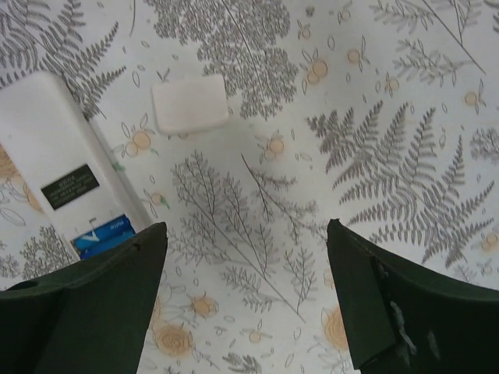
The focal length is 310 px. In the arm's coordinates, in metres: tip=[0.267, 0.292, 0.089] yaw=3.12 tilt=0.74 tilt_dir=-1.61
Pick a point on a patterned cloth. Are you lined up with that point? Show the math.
Patterned cloth: at (362, 100)
Where the gripper would land if it went straight down: (247, 203)
Error right in the picture ≈ 0.079 m
Error up in the picture ≈ 0.072 m
Picture right, in the arm's axes = (cos(yaw), sin(yaw)) = (cos(3.12), sin(3.12)) = (-1.000, 0.022)
Picture up, in the arm's axes = (-sin(yaw), cos(yaw)) = (-0.022, -1.000)
Move = error right × picture right + error up × picture up = 0.079 × (-1.000, 0.022) + 0.072 × (-0.022, -1.000) = (-0.081, -0.070) m
Goal = tip + move = (0.267, 0.292) + (-0.081, -0.070) = (0.186, 0.222) m
Distance to move = √((-0.081)² + (-0.070)²) = 0.107 m
Lined up (within 0.02 m)? 0.107 ≥ 0.02, so no
